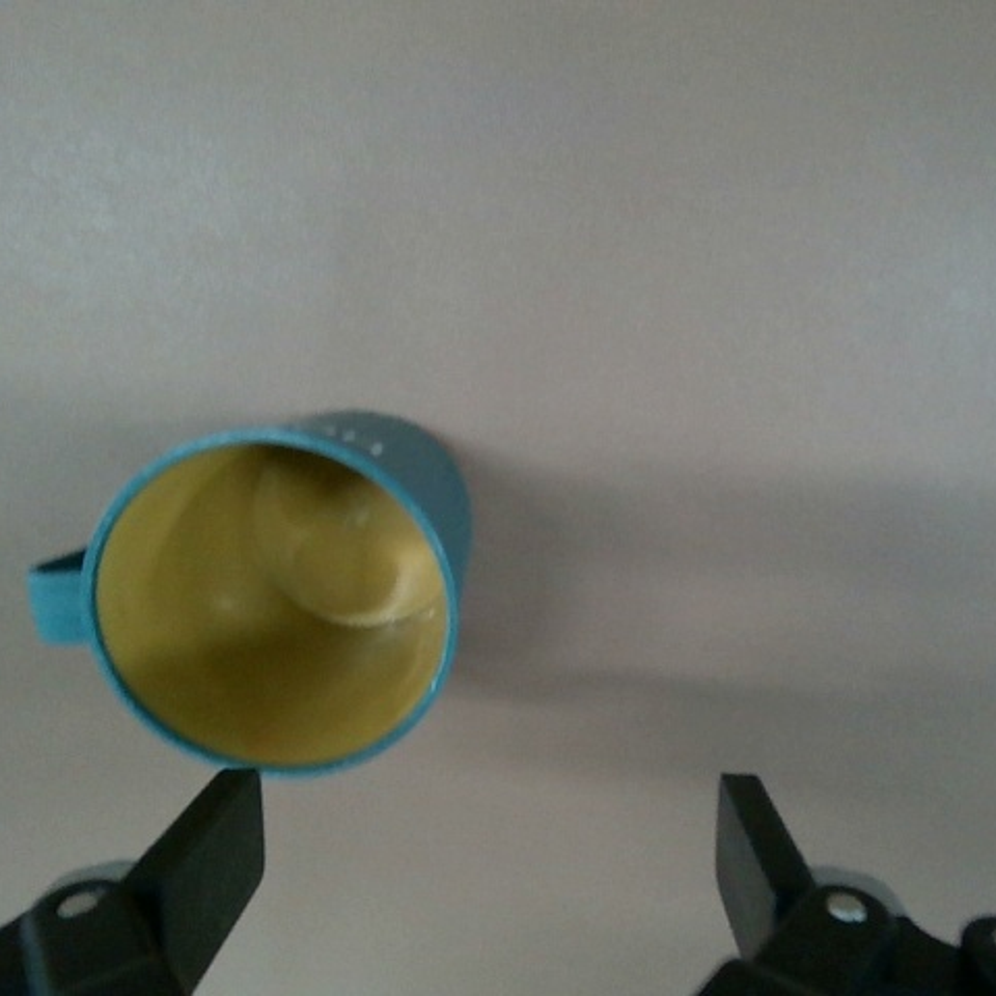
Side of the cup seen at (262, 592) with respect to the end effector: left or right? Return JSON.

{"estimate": "left"}

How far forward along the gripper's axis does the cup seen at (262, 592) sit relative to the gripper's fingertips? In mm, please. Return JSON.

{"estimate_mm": 102}

